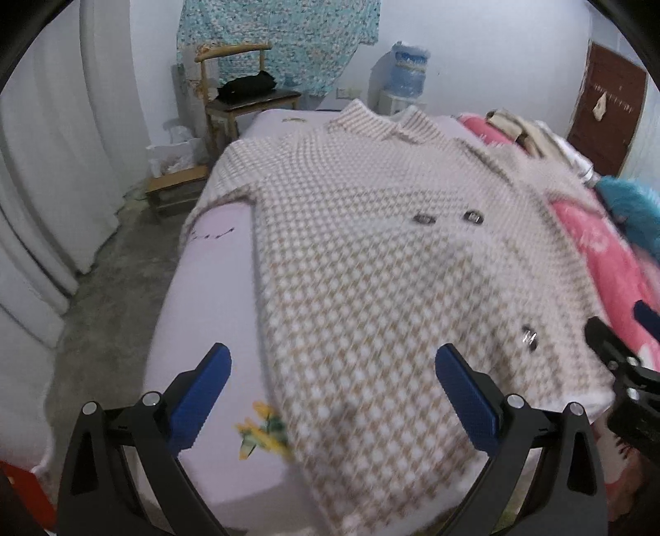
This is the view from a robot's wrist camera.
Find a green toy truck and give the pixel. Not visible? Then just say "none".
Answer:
none
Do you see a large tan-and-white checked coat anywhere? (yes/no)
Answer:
Yes
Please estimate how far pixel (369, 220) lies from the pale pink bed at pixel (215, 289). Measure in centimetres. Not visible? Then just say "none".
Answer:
16.7cm
